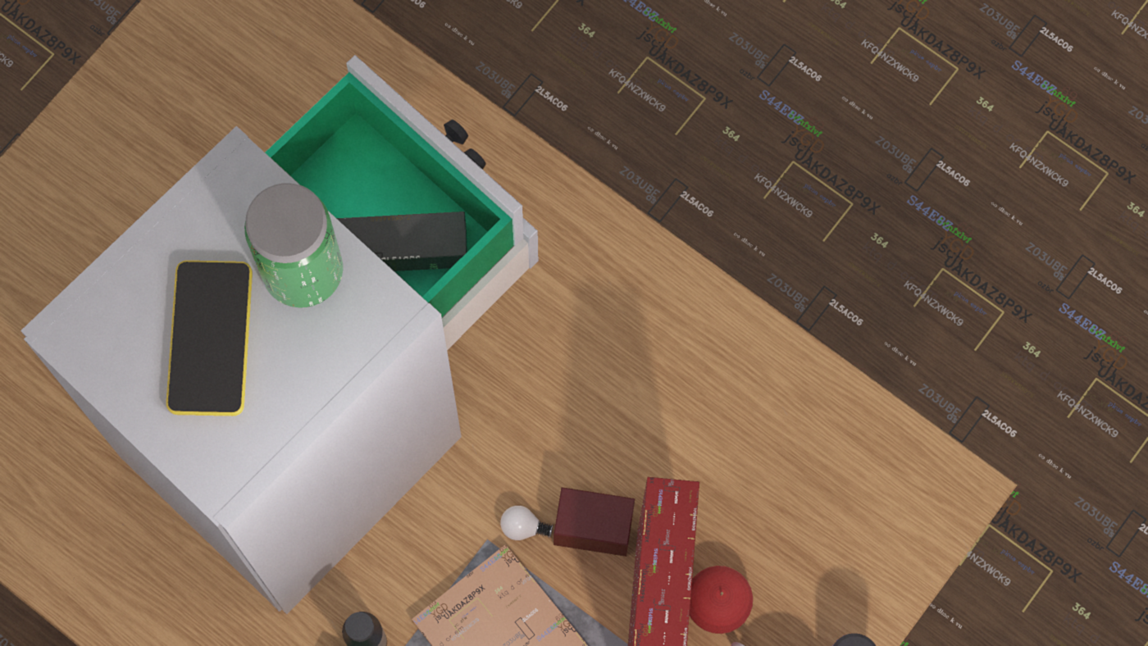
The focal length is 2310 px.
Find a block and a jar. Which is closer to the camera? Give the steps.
Block: pixel (594, 521), depth ≈ 255.3 cm
Jar: pixel (293, 245), depth ≈ 202.8 cm
Comparison: 202.8 < 255.3
Answer: jar
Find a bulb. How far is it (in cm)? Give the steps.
Location: (522, 524)
Opposite edges: (501, 523), (549, 523)
Apparent span = 549 − 501 = 48 px
Physical span ≈ 5.5 cm
Depth = focal length × physical span / apparent span = 2310 × 5.5 / 48 = 264.7 cm
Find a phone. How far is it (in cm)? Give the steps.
Location: (209, 338)
Opposite edges: (204, 415), (214, 260)
Apparent span = √((214 − 204)² + (415 − 260)²) = 155 px
Physical span ≈ 14.9 cm
Depth = focal length × physical span / apparent span = 2310 × 14.9 / 155 = 222.1 cm
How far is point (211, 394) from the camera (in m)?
2.134
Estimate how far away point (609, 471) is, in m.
2.639
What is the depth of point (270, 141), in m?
2.747
